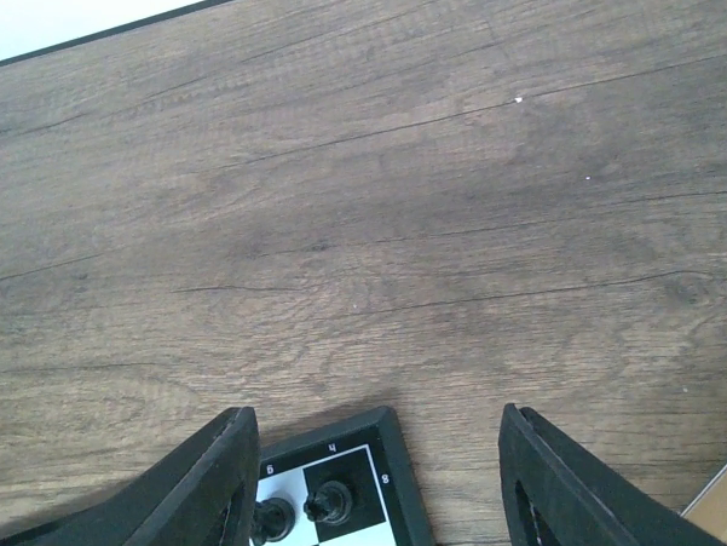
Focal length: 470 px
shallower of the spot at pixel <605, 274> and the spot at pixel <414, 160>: the spot at pixel <605, 274>
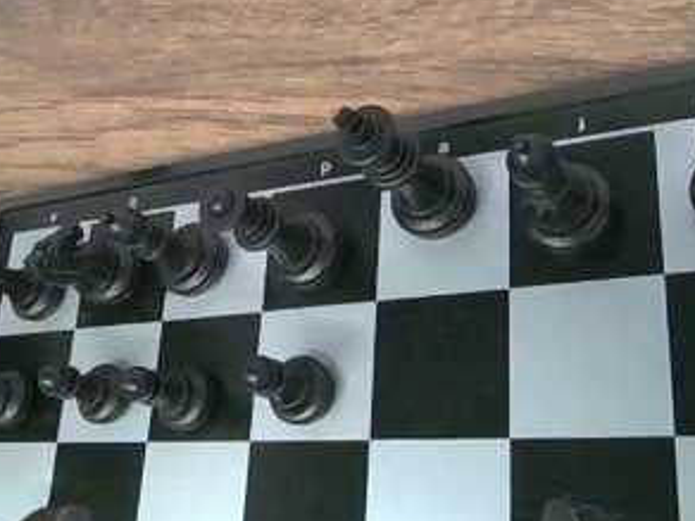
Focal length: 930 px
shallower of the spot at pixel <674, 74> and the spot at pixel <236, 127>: the spot at pixel <674, 74>
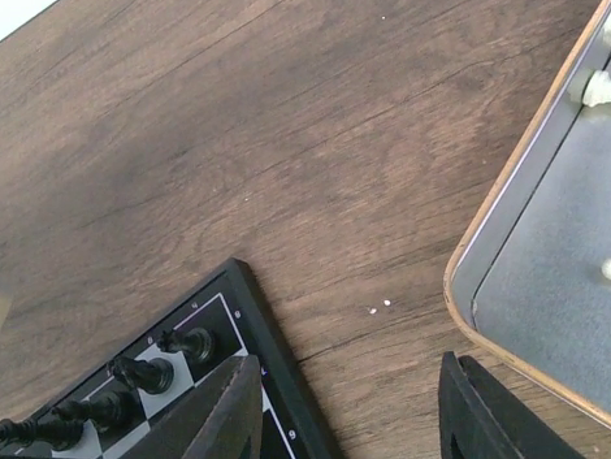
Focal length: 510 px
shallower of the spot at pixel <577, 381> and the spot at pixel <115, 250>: the spot at pixel <577, 381>
